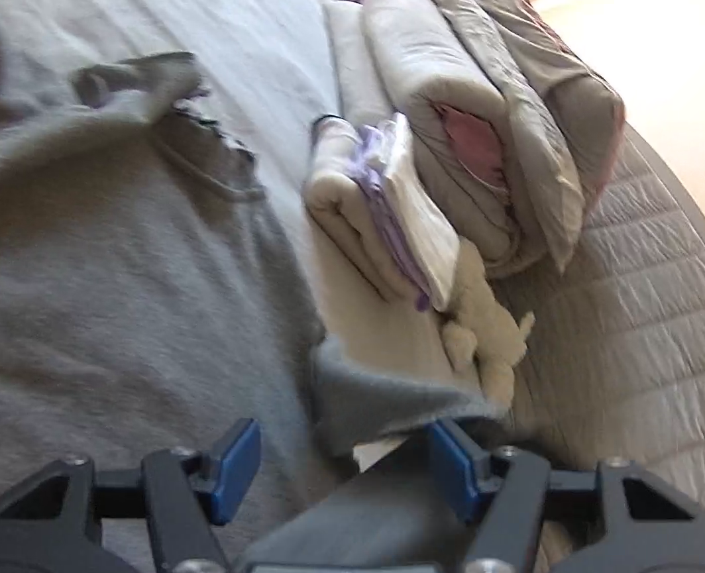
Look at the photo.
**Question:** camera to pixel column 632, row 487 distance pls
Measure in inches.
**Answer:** 3.3 inches.

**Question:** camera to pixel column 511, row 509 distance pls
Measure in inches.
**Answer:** 3.1 inches.

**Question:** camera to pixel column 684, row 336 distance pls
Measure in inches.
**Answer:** 35.6 inches.

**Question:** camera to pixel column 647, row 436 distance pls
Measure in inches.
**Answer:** 32.2 inches.

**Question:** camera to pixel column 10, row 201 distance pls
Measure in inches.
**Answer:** 6.6 inches.

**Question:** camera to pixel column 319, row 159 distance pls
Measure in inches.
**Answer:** 21.2 inches.

